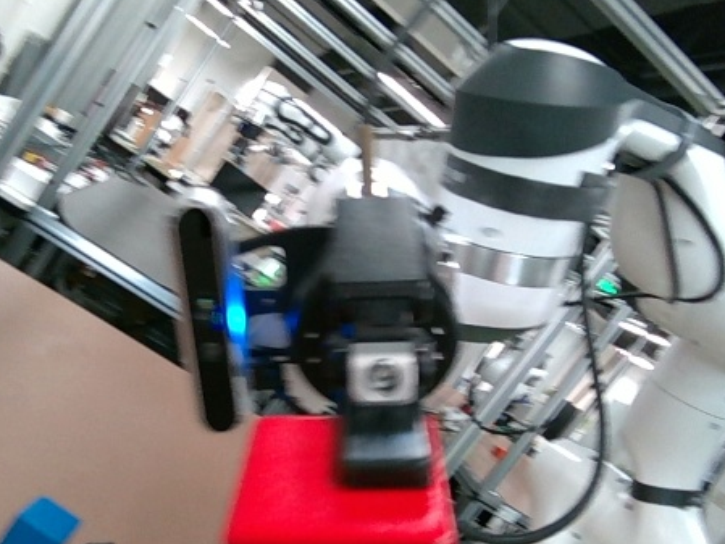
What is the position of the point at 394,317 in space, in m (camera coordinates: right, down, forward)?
(0.009, 0.013, 0.181)

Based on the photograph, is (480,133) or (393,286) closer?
(393,286)

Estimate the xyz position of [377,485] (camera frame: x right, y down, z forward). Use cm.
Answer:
(0.3, 5.1, 14.6)

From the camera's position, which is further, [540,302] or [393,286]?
[540,302]

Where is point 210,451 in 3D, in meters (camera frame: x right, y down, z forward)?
(-0.253, 0.299, 1.009)

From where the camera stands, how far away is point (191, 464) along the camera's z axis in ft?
3.04

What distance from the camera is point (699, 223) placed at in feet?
1.70

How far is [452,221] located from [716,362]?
415 millimetres

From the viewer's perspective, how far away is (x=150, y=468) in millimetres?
846

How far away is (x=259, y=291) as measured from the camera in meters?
0.24

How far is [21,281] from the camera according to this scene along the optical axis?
1.10m

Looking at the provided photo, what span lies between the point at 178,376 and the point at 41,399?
399 millimetres

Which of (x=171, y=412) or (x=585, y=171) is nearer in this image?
(x=585, y=171)

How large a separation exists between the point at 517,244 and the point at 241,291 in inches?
7.69

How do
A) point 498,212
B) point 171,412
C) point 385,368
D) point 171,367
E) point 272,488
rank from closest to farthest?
point 272,488
point 385,368
point 498,212
point 171,412
point 171,367

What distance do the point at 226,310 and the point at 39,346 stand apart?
859 mm

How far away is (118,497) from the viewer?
0.74m

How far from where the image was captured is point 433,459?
0.15m

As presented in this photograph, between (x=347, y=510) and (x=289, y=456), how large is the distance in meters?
0.03

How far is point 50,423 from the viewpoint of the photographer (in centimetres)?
78.1

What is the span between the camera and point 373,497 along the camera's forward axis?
0.14 meters

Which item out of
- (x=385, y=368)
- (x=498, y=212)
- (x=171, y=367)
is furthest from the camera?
(x=171, y=367)

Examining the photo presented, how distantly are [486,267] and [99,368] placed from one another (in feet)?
2.73
